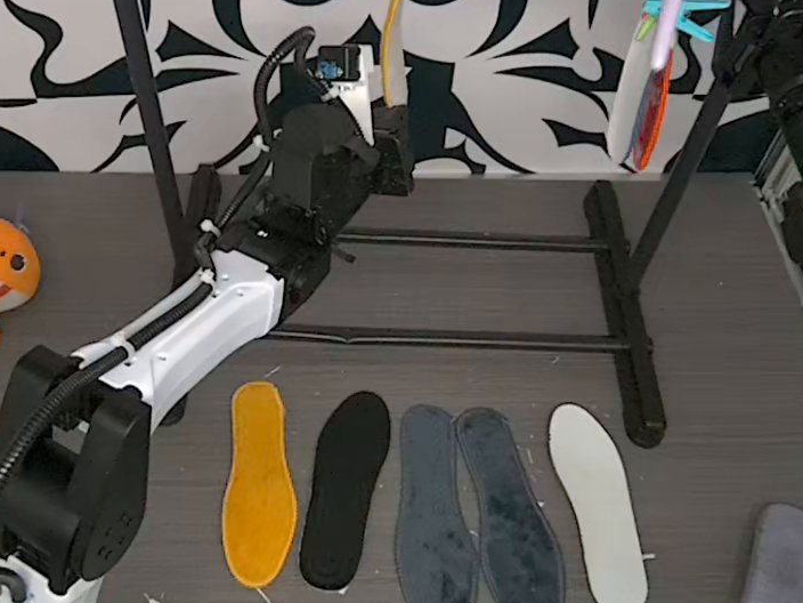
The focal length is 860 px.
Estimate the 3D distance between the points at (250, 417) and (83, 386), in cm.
45.7
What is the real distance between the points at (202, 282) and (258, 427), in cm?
39.4
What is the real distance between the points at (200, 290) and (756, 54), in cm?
44.2
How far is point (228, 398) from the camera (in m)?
1.007
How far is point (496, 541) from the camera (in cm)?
89.9
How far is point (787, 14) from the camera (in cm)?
59.6
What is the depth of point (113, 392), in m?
0.531
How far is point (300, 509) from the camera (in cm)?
91.3
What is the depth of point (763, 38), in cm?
62.2
